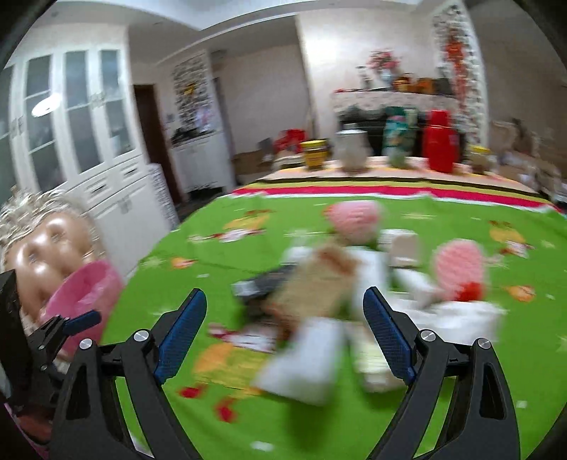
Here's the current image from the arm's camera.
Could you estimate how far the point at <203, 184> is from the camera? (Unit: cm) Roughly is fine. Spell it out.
Three hundred twenty-five centimetres.
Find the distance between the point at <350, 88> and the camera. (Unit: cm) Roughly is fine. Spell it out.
Two hundred thirteen centimetres.
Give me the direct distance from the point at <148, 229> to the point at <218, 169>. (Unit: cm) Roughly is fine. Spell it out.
One hundred sixty-six centimetres.
